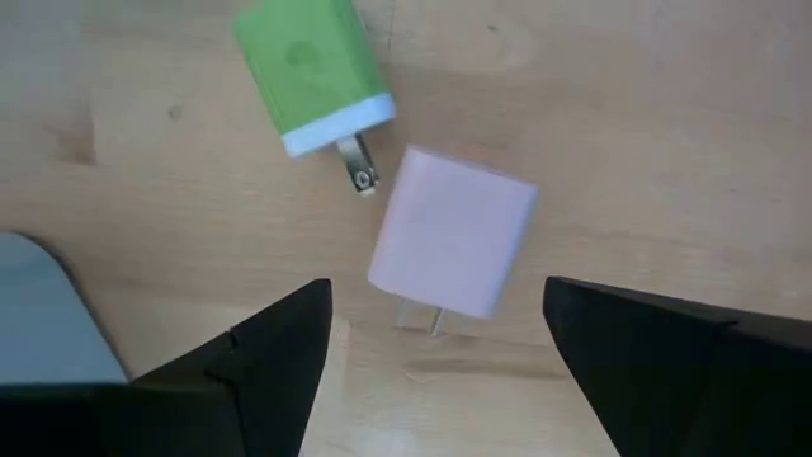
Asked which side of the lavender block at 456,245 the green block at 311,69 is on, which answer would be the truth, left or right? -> left
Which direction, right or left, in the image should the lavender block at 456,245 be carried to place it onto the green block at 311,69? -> left
